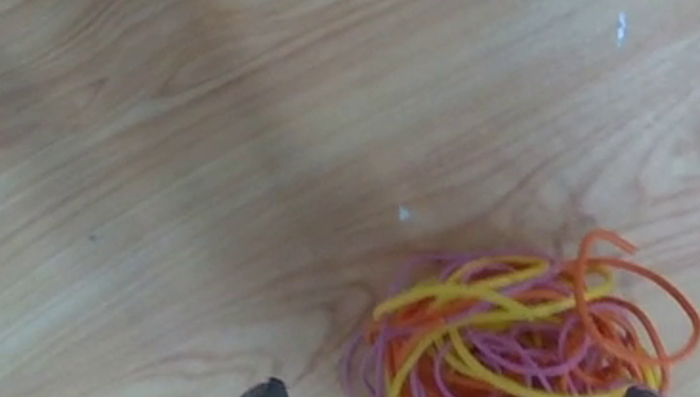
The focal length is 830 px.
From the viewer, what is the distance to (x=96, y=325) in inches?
7.75

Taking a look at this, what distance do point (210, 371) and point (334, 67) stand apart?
3.10 inches

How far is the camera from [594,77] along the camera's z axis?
0.615 feet

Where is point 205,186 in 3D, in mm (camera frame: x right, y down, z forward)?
(-31, -2, 189)

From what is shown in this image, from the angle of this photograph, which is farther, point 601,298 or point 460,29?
point 601,298

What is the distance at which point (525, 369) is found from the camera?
0.194m

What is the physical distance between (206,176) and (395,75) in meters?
0.047

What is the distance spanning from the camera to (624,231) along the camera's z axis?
20.0 cm

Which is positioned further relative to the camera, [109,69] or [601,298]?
[601,298]

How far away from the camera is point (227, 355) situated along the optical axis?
0.663 ft

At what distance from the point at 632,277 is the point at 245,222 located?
9.8 centimetres

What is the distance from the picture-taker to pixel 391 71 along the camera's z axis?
0.184 metres

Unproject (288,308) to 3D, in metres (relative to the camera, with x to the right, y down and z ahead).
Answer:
(-0.014, 0.026, 0.199)

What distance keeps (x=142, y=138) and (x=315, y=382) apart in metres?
0.071

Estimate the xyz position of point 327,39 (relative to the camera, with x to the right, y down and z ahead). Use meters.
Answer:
(-0.004, -0.033, 0.181)

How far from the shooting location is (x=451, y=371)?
0.199 meters

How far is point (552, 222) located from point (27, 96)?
0.118m

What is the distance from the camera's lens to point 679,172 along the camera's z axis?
19.6 cm

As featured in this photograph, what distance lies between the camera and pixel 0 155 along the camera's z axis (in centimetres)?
18.3

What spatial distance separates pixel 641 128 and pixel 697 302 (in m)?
0.052
